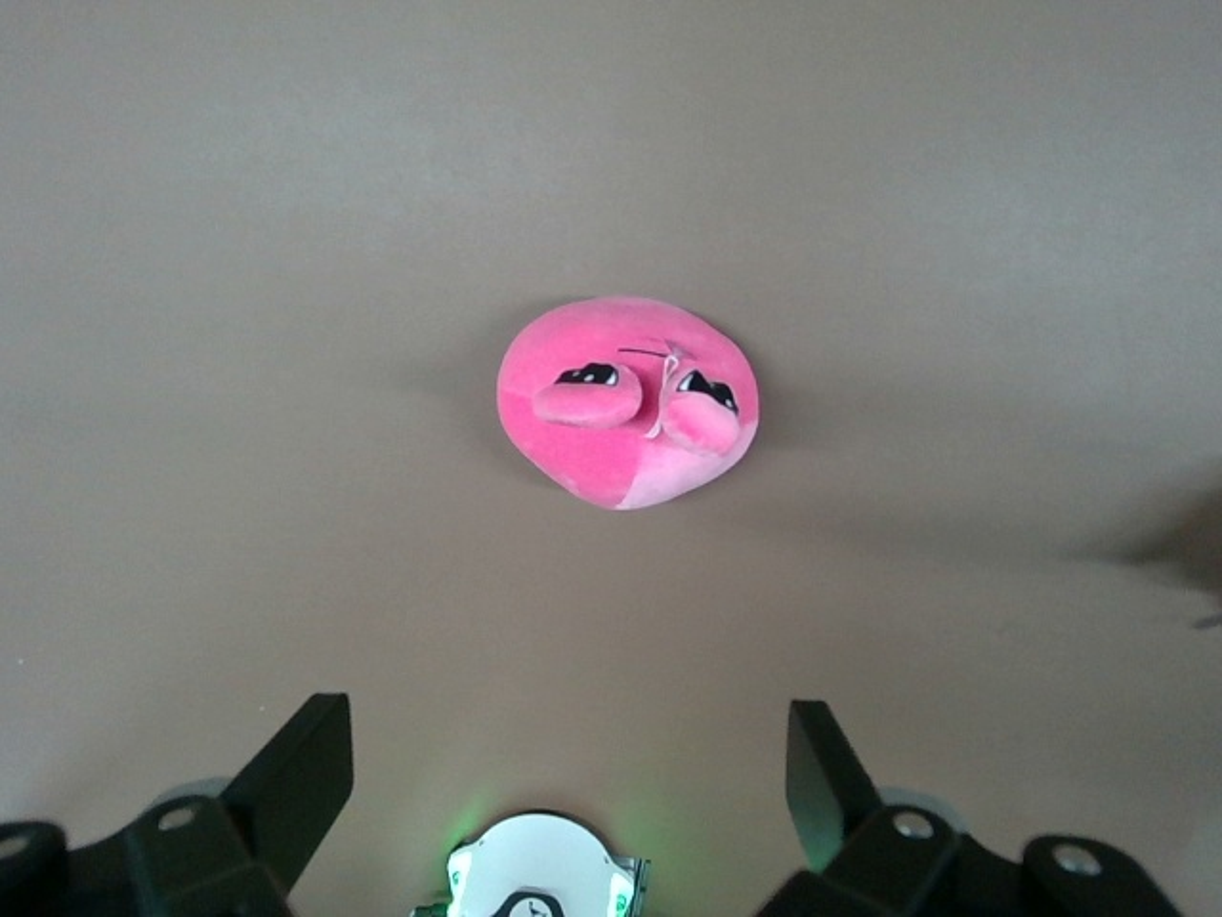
Q: What would you say the width of the pink toy @ [625, 396] is?
(A) 0.254 m (B) 0.374 m (C) 0.549 m (D) 0.173 m
A: D
Q: How far does the camera sit from the pink toy @ [625, 396]?
(A) 0.418 m (B) 0.190 m
A: A
